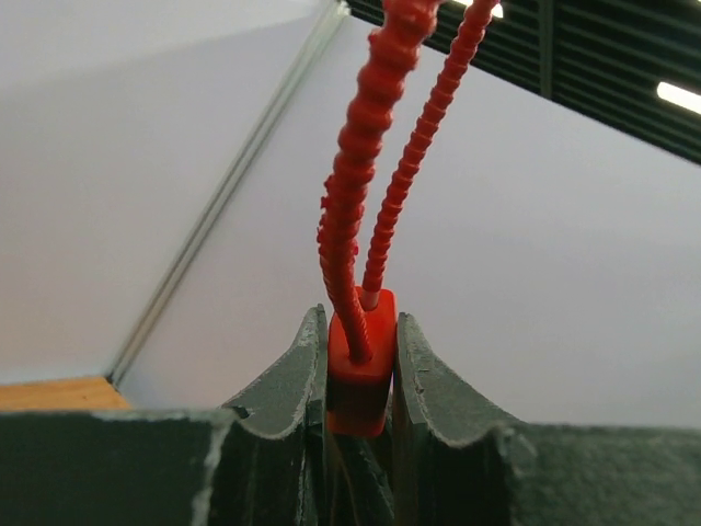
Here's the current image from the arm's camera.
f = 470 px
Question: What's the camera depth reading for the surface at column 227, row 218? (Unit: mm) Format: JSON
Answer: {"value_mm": 1030}

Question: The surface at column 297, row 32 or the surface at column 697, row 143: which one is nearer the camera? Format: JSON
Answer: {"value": "surface at column 297, row 32"}

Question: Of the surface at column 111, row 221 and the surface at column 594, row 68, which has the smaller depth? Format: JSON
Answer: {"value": "surface at column 111, row 221"}

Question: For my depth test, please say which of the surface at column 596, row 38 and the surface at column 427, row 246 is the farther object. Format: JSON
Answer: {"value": "surface at column 596, row 38"}

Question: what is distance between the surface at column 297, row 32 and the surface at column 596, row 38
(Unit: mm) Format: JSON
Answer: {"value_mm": 2085}

